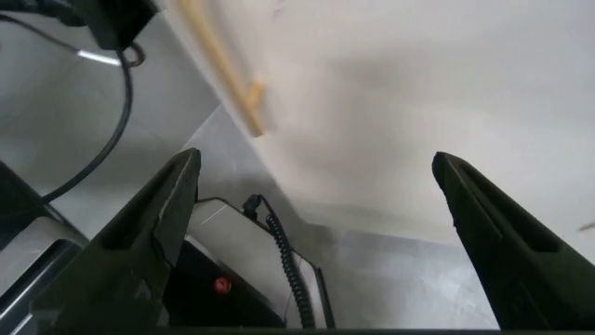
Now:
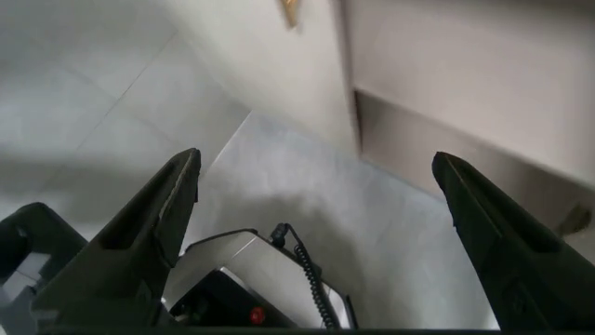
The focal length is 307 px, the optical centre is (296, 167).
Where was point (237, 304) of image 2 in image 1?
[201, 274]
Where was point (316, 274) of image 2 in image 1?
[288, 245]
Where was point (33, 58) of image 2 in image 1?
out of view
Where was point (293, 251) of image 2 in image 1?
[265, 222]
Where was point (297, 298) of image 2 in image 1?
[265, 267]
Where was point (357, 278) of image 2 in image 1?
[328, 254]
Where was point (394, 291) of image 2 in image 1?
[365, 267]
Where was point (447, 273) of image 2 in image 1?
[419, 248]
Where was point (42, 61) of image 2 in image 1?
out of view
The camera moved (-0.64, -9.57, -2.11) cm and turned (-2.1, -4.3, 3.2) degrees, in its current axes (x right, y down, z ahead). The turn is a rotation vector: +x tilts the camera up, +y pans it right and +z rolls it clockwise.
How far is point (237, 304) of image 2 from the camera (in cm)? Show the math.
In image 1: (201, 274)
Lens distortion: small
Without the rotation = (201, 274) rotated by (2.1, 4.3, -3.2) degrees = (232, 264)
Disparity in y = 264 − 304 = -40 px
Pixels from centre = 264 − 167 = 97 px
Depth = (focal length × move down − pixels from centre × move ahead) ÷ disparity = (307 × (-9.57) − 97 × (-2.11)) ÷ (-40) = (-2937.99 − (-204.67)) ÷ (-40) = -2733.32 ÷ (-40) = 68.3 cm
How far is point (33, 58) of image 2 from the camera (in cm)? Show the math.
In image 1: out of view, so can't triangulate
Depth ≈ 44.6 cm
